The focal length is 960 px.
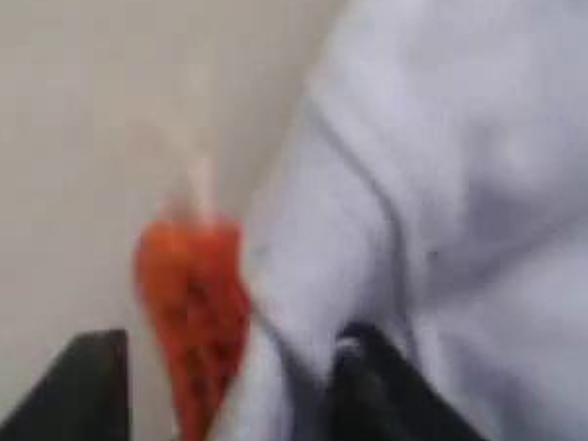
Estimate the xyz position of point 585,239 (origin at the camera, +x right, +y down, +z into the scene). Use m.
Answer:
(0.038, 0.002, 0.132)

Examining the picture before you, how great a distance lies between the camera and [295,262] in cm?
12.6

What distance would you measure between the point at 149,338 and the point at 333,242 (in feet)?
0.216

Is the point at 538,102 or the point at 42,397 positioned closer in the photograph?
the point at 42,397

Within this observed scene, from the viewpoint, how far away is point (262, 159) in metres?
0.172

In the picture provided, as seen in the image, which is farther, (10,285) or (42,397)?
(10,285)

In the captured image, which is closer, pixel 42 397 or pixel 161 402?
pixel 42 397

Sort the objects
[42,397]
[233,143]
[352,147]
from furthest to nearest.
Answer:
[233,143], [352,147], [42,397]

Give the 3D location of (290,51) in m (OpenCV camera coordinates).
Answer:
(-0.001, -0.030, 0.169)

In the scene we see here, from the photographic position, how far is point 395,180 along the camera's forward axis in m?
0.129

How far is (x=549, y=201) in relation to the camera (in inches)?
5.18

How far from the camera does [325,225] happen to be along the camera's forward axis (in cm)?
12.8

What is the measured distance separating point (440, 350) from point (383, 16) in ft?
0.154

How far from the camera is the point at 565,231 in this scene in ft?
0.435

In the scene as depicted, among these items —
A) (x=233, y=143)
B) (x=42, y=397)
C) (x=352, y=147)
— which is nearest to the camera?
(x=42, y=397)

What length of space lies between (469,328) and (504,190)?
0.066ft

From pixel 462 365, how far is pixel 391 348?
2.9 centimetres

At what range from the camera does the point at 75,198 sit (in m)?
0.188

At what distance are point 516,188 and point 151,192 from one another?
7.5 centimetres

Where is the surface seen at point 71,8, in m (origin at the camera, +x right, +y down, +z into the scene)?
(-0.045, -0.042, 0.188)

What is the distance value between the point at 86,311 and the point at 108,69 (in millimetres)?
48

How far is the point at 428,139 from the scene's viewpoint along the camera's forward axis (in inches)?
5.14

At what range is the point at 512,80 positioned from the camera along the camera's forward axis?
131mm
